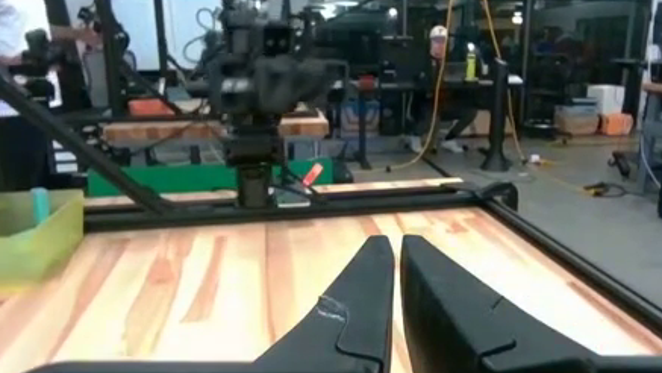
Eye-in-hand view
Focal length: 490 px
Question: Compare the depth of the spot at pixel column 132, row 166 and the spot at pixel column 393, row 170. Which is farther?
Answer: The spot at pixel column 393, row 170

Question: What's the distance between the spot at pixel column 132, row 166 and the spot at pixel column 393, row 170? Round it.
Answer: Roughly 3.0 metres

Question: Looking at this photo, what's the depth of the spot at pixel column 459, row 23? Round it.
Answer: Roughly 5.1 metres

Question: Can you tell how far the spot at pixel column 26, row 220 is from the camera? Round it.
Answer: Roughly 0.7 metres

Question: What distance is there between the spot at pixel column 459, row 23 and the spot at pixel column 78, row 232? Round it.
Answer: Roughly 5.0 metres

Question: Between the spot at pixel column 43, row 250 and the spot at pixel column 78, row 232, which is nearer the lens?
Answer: The spot at pixel column 43, row 250

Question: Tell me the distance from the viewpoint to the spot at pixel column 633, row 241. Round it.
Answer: Roughly 2.8 metres

